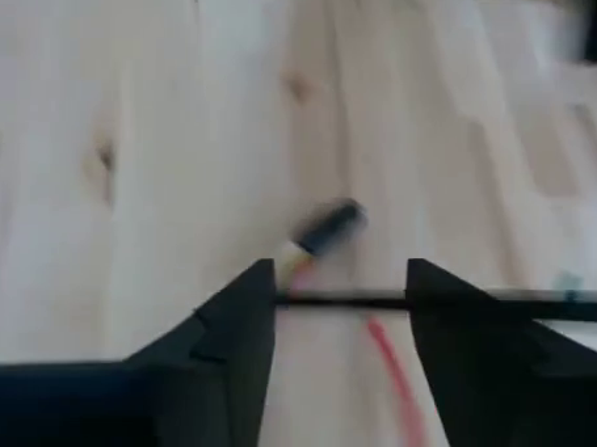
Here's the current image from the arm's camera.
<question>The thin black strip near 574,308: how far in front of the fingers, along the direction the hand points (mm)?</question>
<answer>approximately 129 millimeters</answer>
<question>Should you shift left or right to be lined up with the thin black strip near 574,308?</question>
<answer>right</answer>
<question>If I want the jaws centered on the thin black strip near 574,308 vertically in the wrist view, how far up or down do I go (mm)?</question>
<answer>down: 95 millimeters</answer>
